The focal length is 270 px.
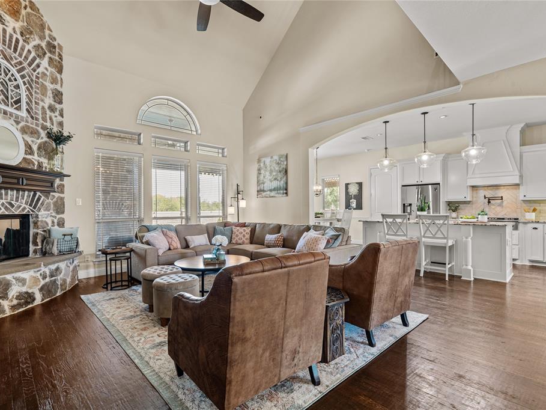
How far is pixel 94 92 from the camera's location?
5008 mm

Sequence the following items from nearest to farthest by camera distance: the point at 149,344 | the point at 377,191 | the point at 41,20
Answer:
1. the point at 149,344
2. the point at 41,20
3. the point at 377,191

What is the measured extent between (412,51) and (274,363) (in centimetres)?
497

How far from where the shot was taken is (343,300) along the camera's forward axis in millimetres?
2265

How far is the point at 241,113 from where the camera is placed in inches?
296

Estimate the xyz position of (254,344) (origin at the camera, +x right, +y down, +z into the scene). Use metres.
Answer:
(-0.10, 0.76, 1.49)

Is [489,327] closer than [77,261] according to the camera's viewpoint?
Yes

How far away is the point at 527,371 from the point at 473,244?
3222 millimetres

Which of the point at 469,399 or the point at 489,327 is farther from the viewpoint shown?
the point at 489,327

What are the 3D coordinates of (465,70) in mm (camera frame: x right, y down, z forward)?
(2508, -1765, 3676)

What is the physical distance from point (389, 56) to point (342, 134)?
151cm

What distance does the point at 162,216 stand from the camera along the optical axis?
600cm

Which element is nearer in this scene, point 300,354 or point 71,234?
point 300,354

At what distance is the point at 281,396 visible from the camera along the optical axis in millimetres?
1801

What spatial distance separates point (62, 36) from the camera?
449 centimetres

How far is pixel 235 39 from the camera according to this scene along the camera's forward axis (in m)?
6.02

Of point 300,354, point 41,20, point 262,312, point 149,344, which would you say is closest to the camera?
point 262,312

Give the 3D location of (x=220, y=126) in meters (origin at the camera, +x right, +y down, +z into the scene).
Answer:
(-1.36, -2.02, 7.04)

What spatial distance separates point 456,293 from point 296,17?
246 inches

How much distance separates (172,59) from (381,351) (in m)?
6.26

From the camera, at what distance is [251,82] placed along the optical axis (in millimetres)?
7110

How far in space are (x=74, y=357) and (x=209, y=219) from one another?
472 cm

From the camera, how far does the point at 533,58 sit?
11.1 feet
